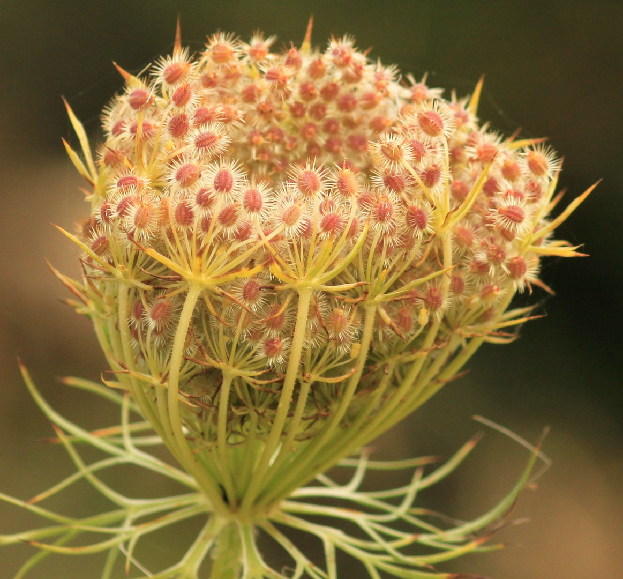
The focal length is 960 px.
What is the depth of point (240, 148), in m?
0.11
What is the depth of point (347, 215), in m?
0.09
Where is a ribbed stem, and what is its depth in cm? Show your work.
Pixel: (282, 399)
Opposite edges: (248, 509), (310, 288)
Size in pixels = √((310 − 248)² + (509 − 288)²) = 230 px
Real size ≈ 2.2 cm
Distance = focal length × real size ÷ size in pixels = 960 × 2.2 ÷ 230 = 9.2 cm
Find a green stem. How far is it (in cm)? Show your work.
Pixel: (174, 406)
Opposite edges: (189, 284), (217, 513)
Size in pixels = √((217 − 189)² + (513 − 284)²) = 231 px
Real size ≈ 2.2 cm
Distance = focal length × real size ÷ size in pixels = 960 × 2.2 ÷ 231 = 9.1 cm
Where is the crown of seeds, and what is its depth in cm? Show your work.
Pixel: (306, 220)
Opposite edges: (90, 220), (553, 223)
Size in pixels = √((553 − 90)² + (223 − 220)²) = 463 px
Real size ≈ 4.5 cm
Distance = focal length × real size ÷ size in pixels = 960 × 4.5 ÷ 463 = 9.3 cm
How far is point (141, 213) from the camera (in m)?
0.09
